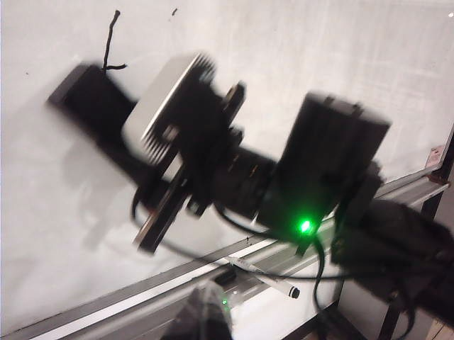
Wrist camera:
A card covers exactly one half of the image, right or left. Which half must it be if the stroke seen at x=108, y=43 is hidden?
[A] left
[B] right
A
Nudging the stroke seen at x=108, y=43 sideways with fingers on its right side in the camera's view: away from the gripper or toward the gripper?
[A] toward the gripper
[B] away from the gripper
B
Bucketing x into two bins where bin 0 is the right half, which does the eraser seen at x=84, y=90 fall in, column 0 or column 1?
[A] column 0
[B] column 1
B
